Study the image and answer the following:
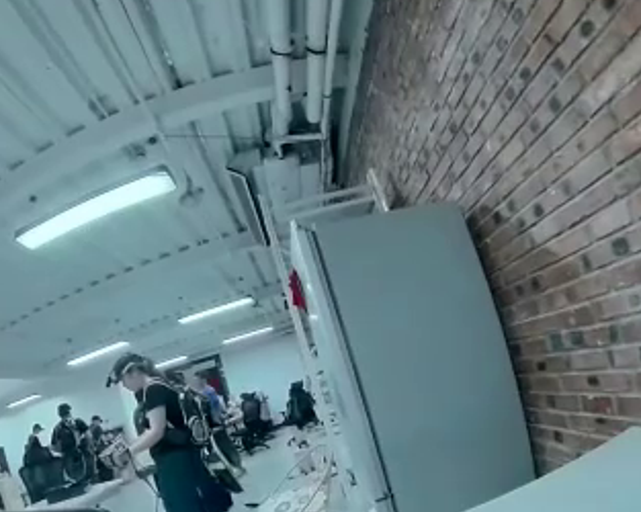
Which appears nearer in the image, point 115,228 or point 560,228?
point 560,228

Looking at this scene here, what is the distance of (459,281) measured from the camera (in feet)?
2.994

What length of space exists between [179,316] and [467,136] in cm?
388.3

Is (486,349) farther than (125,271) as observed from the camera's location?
No

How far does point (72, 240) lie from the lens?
264.9 cm

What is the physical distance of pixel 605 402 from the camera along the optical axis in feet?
1.770

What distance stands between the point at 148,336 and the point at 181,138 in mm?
2837

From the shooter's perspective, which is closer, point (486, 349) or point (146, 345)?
point (486, 349)

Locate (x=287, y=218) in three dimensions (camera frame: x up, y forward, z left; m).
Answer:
(0.197, 1.638, 0.166)

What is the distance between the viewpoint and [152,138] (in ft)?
6.877

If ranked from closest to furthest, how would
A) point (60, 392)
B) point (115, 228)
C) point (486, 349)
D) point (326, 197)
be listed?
1. point (486, 349)
2. point (326, 197)
3. point (115, 228)
4. point (60, 392)

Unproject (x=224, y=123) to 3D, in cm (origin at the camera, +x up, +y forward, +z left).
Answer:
(97.6, 226.0, 67.5)

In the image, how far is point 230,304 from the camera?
3900 millimetres

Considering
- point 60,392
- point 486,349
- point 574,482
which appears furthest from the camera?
point 60,392

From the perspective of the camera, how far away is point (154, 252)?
3.456 meters

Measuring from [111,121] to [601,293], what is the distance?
242.0 cm

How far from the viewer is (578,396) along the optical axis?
0.626 m

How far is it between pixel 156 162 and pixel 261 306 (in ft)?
7.390

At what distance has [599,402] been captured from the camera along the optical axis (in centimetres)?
55.8

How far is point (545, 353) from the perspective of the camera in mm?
758

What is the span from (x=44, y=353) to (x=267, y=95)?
4614 mm

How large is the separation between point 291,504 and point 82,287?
12.430 ft

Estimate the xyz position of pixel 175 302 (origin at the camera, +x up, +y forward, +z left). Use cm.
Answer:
(-51.2, 379.6, 188.5)
